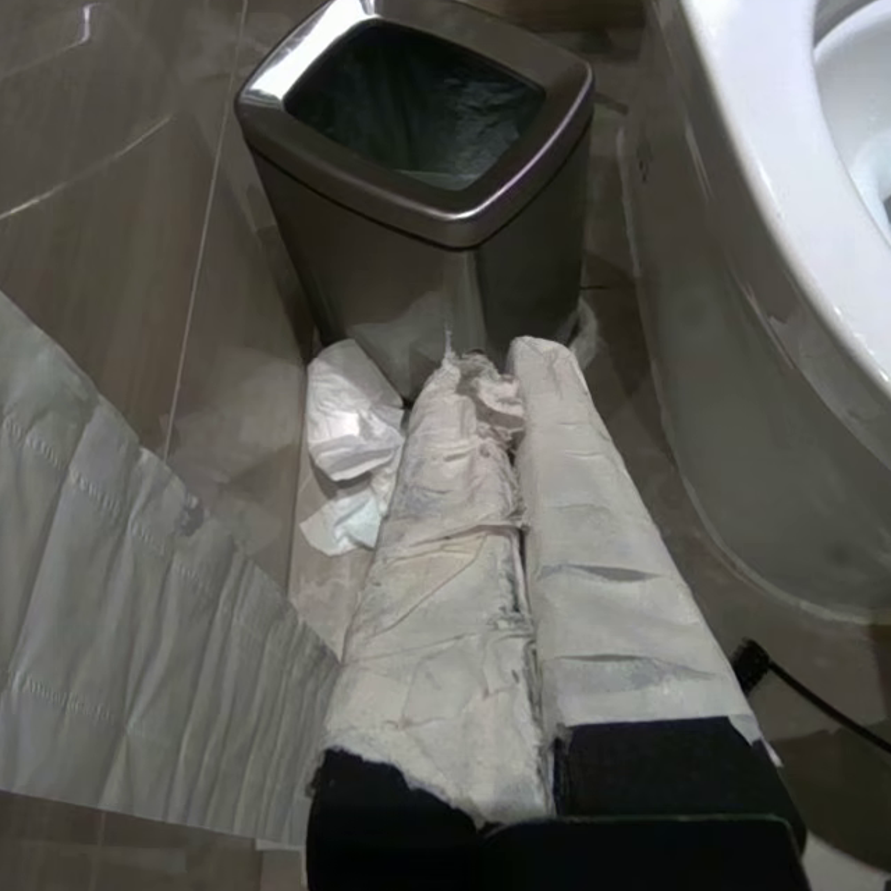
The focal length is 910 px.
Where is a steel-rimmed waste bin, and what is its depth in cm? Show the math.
Pixel: (412, 109)
Edge pixels: (280, 227), (591, 113)
Size in pixels = √((591 − 280)² + (227 − 113)²) = 331 px
Actual size ≈ 24.3 cm
Depth = focal length × actual size ÷ size in pixels = 910 × 24.3 ÷ 331 = 66.8 cm
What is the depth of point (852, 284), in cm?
37.9
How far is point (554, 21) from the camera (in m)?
1.07
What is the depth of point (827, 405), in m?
0.40
